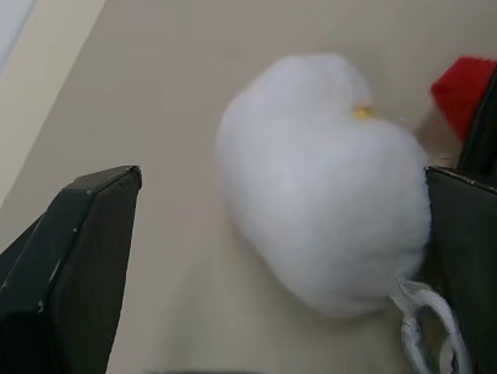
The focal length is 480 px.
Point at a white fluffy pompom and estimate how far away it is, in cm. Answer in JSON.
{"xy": [323, 215], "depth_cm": 10.4}
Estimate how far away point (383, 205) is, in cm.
10.3
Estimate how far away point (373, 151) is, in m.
0.11
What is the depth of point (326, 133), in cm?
11.0
